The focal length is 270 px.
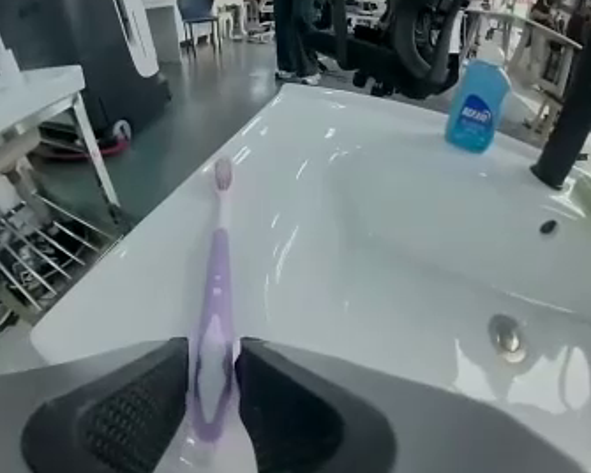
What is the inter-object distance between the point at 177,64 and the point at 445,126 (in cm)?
285.0

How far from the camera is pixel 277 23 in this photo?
160.8 cm

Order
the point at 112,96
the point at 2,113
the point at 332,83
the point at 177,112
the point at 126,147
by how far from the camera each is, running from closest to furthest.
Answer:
the point at 2,113 → the point at 112,96 → the point at 126,147 → the point at 177,112 → the point at 332,83

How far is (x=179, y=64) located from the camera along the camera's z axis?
222.0cm

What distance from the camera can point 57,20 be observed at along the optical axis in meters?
0.529

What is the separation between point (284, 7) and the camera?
1.513 metres

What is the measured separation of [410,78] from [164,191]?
98.5cm

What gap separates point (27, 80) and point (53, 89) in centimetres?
19.1

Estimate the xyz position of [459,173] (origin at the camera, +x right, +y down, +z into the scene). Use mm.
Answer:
(158, -55, 247)

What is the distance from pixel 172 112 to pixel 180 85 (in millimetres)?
585

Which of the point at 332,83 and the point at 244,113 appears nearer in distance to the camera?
the point at 244,113

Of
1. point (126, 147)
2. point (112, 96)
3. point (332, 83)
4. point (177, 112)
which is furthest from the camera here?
point (332, 83)

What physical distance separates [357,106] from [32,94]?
0.643 metres

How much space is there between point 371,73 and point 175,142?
91.5cm

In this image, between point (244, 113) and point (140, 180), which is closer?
point (140, 180)

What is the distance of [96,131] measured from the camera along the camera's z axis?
2.925ft

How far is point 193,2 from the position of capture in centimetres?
221.3

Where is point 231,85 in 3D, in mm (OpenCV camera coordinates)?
(-424, -1129, 1763)

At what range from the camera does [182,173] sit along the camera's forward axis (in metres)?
0.967

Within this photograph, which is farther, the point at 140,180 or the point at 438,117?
the point at 140,180

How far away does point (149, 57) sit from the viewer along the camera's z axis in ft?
3.476

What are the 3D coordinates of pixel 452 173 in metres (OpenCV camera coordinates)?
(0.151, -0.055, 0.247)

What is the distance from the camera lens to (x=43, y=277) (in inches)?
26.37
